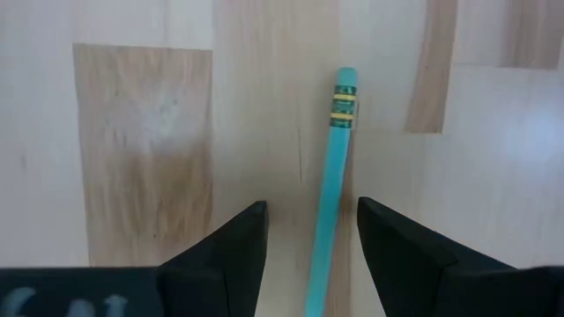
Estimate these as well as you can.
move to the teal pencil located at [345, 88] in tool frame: 1.0 centimetres right, 4.6 centimetres up and 0.1 centimetres forward
